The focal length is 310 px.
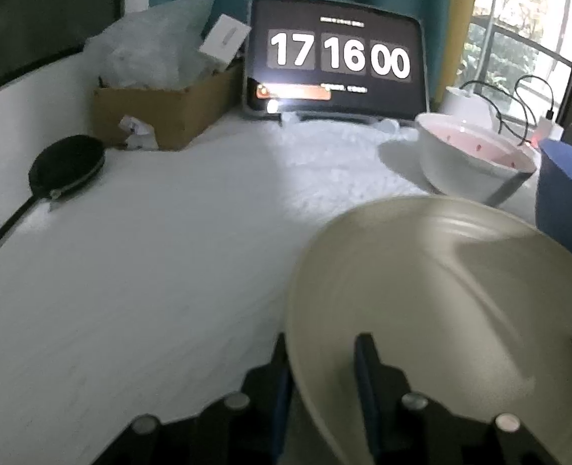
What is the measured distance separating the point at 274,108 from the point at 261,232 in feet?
0.696

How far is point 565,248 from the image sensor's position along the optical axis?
141mm

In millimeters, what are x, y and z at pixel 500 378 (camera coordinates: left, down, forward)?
(-99, 66, 106)

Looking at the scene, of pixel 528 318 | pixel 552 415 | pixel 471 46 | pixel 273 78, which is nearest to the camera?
pixel 552 415

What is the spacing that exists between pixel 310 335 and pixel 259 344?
1.25 inches

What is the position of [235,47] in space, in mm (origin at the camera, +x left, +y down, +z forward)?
(56, -191, 275)

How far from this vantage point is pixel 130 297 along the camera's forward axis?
0.506 ft

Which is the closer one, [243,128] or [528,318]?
[528,318]

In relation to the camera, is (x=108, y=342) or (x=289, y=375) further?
(x=108, y=342)

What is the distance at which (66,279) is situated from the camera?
16.2 cm

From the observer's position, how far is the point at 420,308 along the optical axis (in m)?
0.142

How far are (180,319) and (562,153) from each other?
332 millimetres

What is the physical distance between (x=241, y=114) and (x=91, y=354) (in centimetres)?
33.7

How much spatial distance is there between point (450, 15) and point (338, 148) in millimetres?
300

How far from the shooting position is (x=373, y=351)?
96mm

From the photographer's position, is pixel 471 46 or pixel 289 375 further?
pixel 471 46

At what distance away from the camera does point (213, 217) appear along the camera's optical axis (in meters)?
0.211

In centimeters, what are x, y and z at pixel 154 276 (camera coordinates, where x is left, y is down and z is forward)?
(7.7, 2.3, 16.7)

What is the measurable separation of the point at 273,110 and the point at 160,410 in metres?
0.330

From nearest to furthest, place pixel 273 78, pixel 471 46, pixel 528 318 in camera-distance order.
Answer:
pixel 528 318
pixel 273 78
pixel 471 46

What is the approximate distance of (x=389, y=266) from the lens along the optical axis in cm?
16.2

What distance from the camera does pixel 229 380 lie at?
4.76 inches

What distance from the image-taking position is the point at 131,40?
0.231 meters
